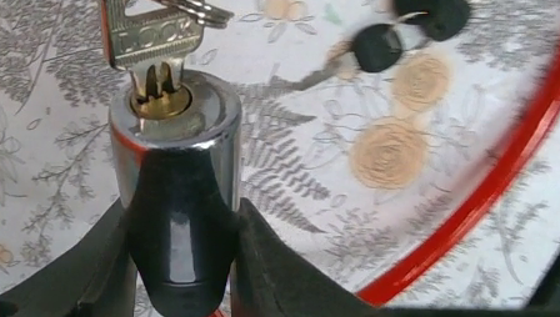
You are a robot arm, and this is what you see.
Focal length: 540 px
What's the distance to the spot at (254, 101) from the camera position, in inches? Depth: 10.9 in.
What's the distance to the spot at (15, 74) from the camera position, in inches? Depth: 10.1 in.
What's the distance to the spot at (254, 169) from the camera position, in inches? Depth: 11.4 in.
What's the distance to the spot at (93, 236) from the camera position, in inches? Depth: 4.2 in.
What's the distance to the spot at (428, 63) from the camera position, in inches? Depth: 11.0 in.
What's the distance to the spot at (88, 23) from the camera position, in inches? Depth: 9.9 in.
